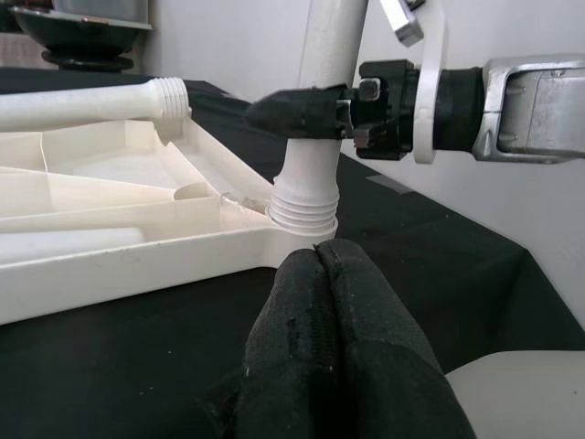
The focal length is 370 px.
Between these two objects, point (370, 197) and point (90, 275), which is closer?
point (90, 275)

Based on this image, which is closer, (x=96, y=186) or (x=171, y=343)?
(x=171, y=343)

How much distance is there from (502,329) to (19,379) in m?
0.409

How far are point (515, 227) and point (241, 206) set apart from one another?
311mm

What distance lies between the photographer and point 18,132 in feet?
1.340

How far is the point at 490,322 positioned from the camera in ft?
1.243

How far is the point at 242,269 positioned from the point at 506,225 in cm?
31.1

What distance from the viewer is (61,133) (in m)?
0.416

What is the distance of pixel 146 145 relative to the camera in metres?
0.464

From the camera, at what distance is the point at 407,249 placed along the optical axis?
0.369 m

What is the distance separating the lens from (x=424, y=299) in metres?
0.310

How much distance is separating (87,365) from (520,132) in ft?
0.879

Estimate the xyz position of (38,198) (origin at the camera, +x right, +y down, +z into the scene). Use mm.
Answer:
(-206, -22, 301)

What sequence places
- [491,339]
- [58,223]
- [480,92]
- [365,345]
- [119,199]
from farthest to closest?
[491,339], [119,199], [58,223], [480,92], [365,345]

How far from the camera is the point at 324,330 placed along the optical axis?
0.064 m

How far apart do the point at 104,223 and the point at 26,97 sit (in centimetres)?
24.8

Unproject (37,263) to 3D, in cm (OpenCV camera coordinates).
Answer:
(-15.3, 2.3, 22.4)

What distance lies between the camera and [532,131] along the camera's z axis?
7.72 inches

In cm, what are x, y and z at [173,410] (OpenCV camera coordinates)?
(-6.3, 9.7, 19.5)

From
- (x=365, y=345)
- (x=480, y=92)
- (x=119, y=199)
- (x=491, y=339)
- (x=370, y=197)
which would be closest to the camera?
(x=365, y=345)

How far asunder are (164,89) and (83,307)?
0.327 metres

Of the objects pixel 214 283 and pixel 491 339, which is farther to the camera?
pixel 491 339

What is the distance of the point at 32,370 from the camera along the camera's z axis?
198 mm
